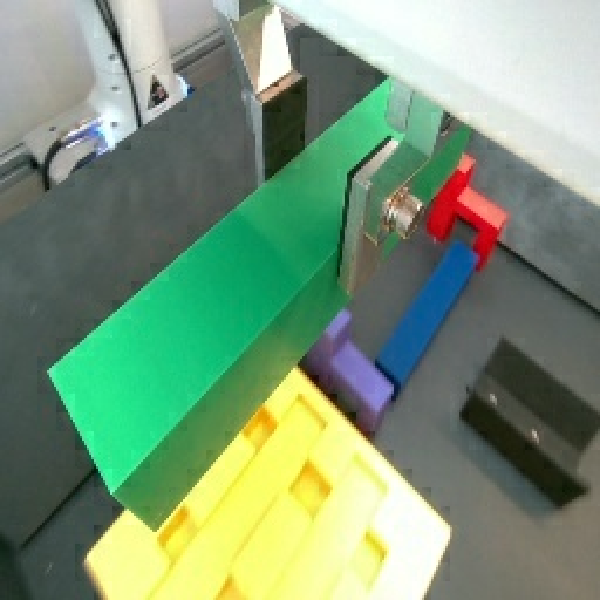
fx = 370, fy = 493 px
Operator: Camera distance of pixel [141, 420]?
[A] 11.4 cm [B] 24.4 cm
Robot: A
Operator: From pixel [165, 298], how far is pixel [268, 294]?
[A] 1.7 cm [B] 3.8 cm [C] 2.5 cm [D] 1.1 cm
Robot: B
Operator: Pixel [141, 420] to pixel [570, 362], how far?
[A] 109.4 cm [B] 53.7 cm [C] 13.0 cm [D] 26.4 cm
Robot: B
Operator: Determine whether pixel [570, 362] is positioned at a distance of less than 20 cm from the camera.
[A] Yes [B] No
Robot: B
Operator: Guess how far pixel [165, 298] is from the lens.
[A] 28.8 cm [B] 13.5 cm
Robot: B
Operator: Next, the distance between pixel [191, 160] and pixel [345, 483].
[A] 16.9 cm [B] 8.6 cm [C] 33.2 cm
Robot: C
